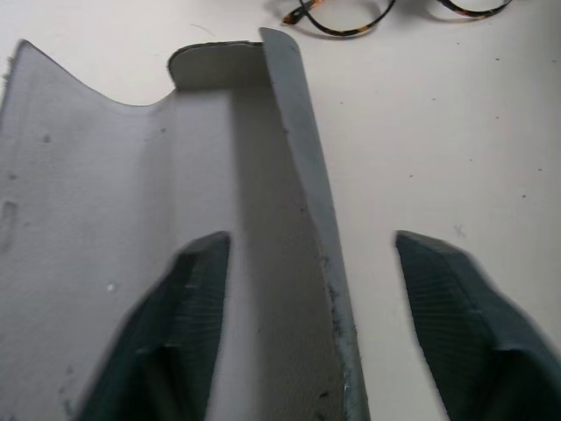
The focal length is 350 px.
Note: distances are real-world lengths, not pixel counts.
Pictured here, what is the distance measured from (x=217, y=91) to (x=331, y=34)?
2.71 inches

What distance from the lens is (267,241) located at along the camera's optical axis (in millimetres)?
130

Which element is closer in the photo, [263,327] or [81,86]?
[263,327]

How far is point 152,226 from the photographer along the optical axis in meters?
0.146

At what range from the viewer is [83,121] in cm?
15.1

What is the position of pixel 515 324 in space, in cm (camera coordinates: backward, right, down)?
(-6.2, 4.3, 2.0)

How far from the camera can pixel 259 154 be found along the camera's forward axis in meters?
0.147

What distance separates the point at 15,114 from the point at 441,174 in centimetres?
16.3

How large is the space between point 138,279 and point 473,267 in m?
0.116

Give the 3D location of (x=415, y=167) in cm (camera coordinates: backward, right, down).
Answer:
(-14.5, 5.7, -1.8)

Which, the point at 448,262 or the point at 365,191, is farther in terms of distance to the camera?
the point at 365,191

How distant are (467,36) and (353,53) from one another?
2.26 inches

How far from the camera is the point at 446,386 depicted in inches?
2.86

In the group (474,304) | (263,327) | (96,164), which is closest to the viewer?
(474,304)

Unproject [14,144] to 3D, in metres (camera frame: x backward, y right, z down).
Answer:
(-0.117, -0.092, -0.023)

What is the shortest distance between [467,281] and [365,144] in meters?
0.093

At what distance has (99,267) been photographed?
131 millimetres

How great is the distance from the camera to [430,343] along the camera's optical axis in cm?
8.0

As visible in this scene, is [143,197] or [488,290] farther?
[143,197]

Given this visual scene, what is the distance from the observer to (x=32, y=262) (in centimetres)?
11.3

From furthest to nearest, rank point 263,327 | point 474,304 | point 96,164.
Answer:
point 96,164 → point 263,327 → point 474,304

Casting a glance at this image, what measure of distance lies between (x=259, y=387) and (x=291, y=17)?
0.591 feet

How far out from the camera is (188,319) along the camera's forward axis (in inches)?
2.57
